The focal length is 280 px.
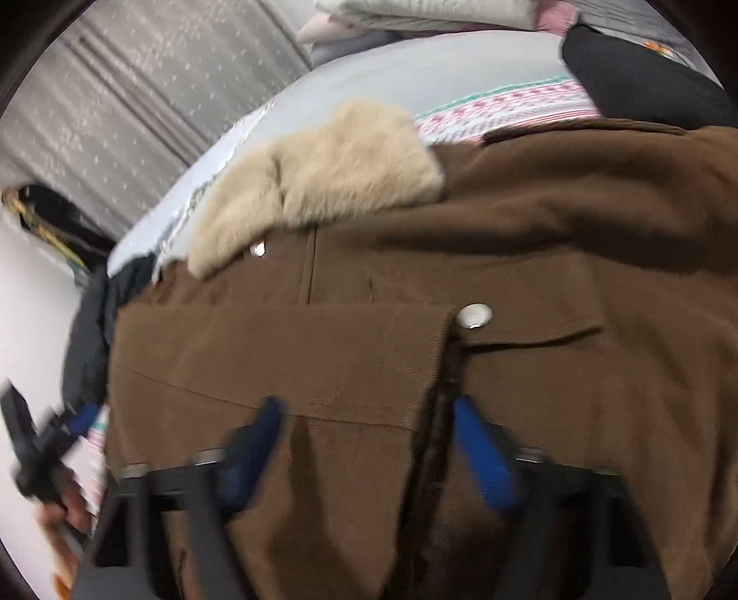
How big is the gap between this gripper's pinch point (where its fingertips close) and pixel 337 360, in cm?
2.5

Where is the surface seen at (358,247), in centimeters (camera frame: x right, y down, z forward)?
(-0.7, -4.9, 18.2)

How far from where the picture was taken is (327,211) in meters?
0.205

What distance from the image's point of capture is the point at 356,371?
0.123 m

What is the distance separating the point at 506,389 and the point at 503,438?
3.2 cm

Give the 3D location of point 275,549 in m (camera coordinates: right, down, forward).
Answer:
(-0.043, 0.105, 0.095)

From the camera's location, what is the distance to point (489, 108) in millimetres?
244

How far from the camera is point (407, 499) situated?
0.317 ft

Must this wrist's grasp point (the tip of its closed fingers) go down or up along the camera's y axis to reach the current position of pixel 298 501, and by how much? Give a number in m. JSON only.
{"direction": "down", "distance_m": 0.042}

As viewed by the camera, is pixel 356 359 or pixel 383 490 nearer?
pixel 383 490

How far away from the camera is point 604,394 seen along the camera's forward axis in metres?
0.080

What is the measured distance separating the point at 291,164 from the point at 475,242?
24.2 cm

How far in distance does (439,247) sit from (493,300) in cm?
5.0

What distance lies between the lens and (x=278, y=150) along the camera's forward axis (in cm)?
27.8

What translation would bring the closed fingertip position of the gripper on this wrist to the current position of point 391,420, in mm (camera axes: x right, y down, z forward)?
(7, 1, -24)

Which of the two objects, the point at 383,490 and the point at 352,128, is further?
the point at 352,128

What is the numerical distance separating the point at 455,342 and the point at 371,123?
223mm

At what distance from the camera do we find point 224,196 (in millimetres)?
258

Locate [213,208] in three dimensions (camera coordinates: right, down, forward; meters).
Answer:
(-0.168, -0.124, 0.257)

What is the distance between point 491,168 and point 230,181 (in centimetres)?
27.0

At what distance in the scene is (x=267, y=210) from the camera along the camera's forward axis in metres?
0.236

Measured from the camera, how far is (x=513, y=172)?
12.9 centimetres

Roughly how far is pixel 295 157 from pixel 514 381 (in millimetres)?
313

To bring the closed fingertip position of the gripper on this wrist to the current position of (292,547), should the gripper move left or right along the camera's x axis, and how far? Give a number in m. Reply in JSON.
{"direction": "left", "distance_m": 0.035}

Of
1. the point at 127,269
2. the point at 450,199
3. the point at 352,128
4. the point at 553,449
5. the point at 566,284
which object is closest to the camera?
the point at 553,449

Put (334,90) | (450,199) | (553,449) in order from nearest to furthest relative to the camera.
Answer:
(553,449) → (450,199) → (334,90)

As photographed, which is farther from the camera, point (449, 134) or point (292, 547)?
point (449, 134)
